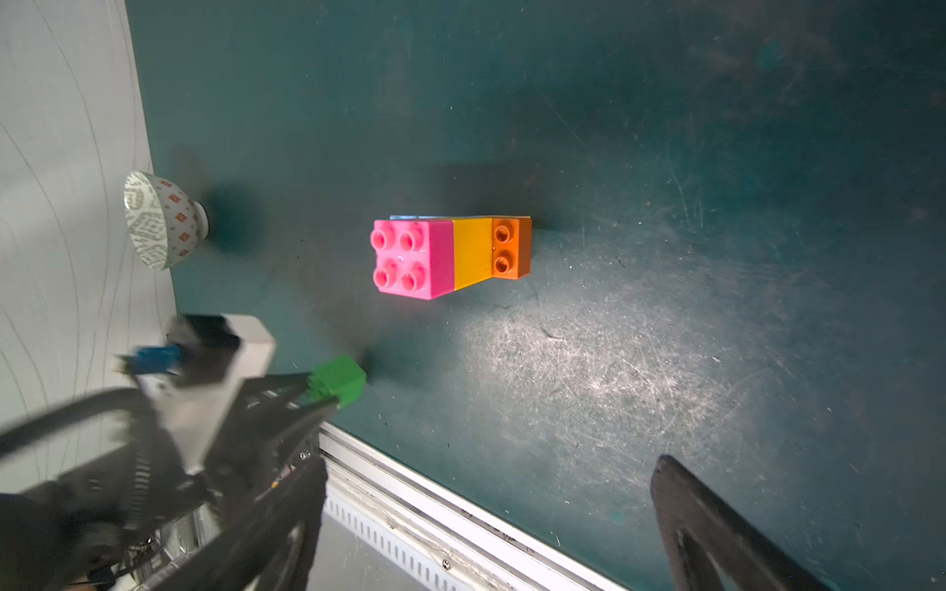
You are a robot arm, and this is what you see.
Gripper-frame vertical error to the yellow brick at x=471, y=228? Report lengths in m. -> up: 0.038 m
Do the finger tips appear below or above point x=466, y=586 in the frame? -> above
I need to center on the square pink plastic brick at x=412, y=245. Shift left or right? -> left
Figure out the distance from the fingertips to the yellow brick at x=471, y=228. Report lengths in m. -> 0.110 m
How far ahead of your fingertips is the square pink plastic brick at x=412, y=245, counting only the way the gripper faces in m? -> 0.072 m
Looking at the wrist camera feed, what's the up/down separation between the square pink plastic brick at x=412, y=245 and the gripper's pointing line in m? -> up: 0.041 m
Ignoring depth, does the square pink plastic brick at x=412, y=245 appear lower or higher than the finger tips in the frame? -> higher
